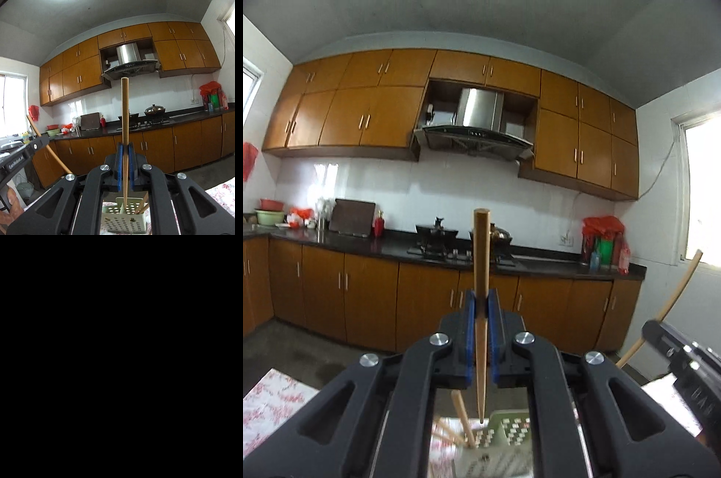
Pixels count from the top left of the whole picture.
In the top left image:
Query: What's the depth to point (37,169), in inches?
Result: Around 47.9 inches.
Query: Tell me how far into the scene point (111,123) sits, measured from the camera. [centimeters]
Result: 194.6 centimeters from the camera.
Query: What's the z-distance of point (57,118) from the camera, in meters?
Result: I'd say 2.352 meters.
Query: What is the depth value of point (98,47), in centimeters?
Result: 157.2 centimeters or so.
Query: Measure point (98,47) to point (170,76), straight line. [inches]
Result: roughly 50.4 inches
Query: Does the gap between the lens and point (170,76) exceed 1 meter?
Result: yes
